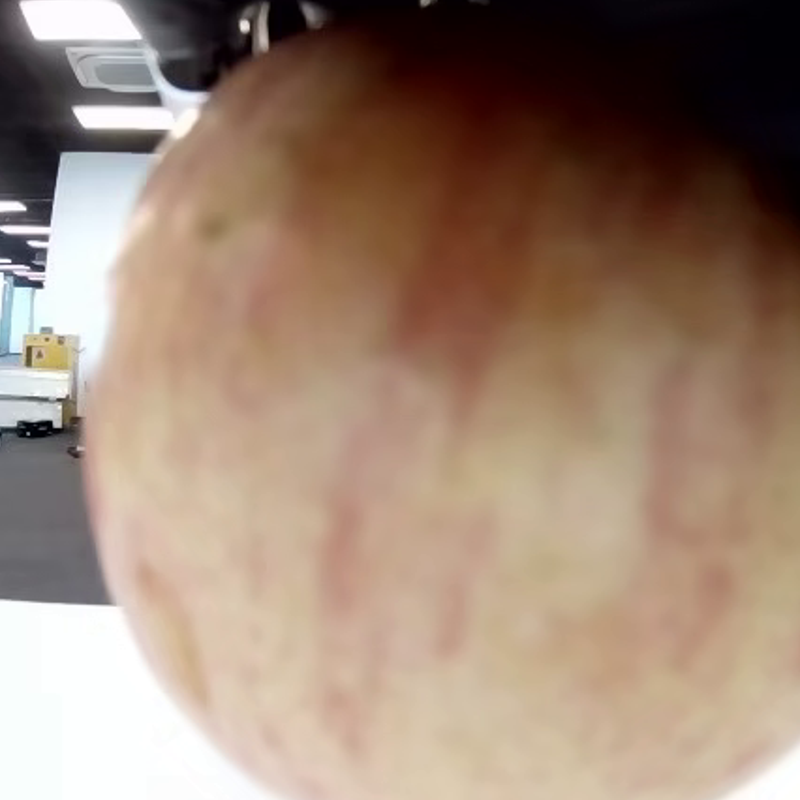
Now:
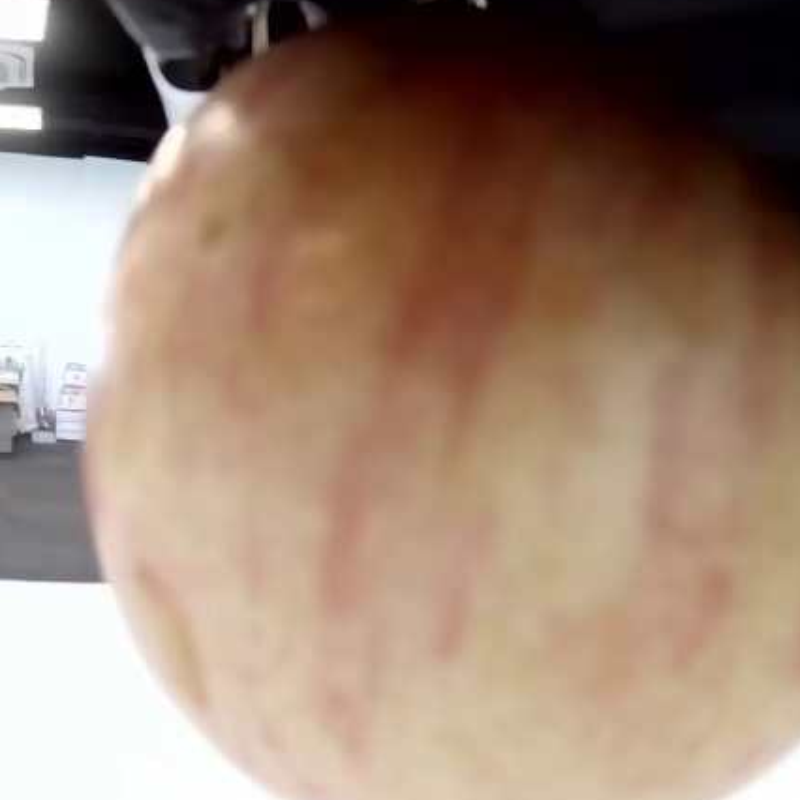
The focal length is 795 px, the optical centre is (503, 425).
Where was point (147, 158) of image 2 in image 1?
hidden
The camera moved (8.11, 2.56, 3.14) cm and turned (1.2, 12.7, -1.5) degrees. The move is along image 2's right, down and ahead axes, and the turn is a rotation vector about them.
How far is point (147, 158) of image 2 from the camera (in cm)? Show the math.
In image 1: hidden, so can't triangulate
Depth by eye ≈ 453.5 cm
